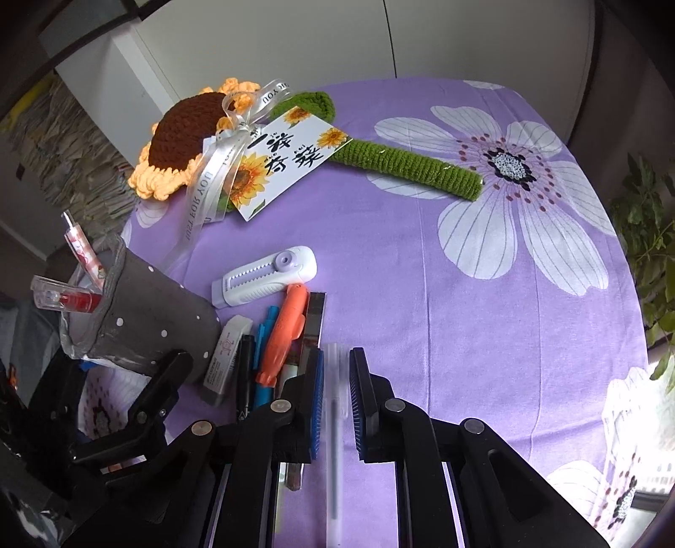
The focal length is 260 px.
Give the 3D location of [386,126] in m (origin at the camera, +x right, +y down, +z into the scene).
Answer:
(0.054, -0.170, 0.231)

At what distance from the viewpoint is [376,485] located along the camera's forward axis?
0.374ft

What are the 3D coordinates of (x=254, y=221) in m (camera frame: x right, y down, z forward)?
(-0.069, -0.057, 0.210)

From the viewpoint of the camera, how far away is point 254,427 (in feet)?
0.221

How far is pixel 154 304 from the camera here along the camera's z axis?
0.111 m

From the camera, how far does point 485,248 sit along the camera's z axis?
158 millimetres

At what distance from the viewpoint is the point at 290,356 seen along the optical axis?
0.146m

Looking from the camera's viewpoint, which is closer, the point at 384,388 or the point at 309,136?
the point at 384,388

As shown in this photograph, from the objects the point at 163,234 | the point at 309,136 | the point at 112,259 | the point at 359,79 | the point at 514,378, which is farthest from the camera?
the point at 359,79

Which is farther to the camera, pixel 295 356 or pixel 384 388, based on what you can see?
pixel 295 356

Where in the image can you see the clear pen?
(336, 426)

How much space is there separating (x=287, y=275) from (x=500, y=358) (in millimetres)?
144

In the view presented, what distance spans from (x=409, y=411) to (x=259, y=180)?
19.8cm

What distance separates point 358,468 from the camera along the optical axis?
120 millimetres

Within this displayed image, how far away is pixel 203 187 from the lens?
0.600 feet

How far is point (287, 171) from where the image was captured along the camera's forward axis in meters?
0.193

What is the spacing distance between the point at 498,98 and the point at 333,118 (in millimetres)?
235

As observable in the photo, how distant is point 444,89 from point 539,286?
291 mm
